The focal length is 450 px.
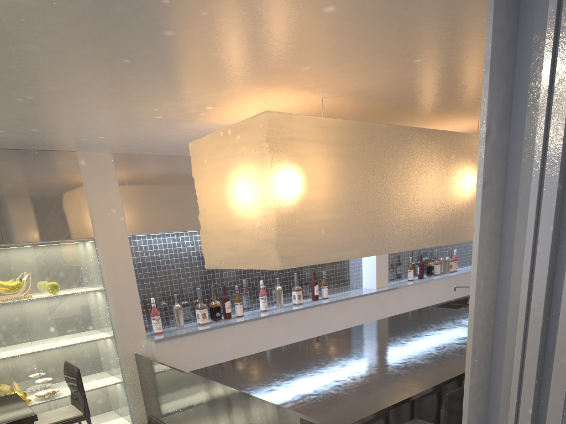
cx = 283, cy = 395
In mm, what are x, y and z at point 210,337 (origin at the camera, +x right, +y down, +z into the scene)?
(-372, -295, 2345)

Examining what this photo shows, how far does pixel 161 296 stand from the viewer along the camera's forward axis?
235 centimetres

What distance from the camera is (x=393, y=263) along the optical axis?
11.3ft

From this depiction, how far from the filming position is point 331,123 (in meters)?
1.36

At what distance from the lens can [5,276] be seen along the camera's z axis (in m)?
1.78

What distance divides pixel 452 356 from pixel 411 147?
2.49 feet

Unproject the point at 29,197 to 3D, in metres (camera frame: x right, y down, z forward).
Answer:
(-0.99, -0.77, 1.78)

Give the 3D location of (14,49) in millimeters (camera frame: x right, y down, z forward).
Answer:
(-517, -664, 874)

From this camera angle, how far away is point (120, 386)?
217 cm

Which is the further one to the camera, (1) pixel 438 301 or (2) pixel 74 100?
(1) pixel 438 301

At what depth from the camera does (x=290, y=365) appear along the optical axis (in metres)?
1.75

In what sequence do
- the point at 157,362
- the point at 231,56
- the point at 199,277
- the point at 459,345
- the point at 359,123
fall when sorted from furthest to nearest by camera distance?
the point at 199,277 > the point at 157,362 > the point at 459,345 > the point at 359,123 > the point at 231,56

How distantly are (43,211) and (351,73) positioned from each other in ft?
4.30

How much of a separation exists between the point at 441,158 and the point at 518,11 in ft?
3.90

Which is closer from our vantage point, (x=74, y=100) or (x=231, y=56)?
(x=231, y=56)

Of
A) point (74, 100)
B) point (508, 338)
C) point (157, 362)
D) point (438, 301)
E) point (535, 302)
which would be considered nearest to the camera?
point (535, 302)

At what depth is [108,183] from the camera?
196 centimetres

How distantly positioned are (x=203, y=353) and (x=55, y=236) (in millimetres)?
830

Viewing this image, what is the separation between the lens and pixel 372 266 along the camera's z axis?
3173mm

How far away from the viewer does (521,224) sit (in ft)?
2.32

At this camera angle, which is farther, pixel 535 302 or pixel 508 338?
pixel 508 338

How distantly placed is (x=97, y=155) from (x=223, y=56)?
115 cm

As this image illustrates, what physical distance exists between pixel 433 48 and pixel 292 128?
1.31 ft
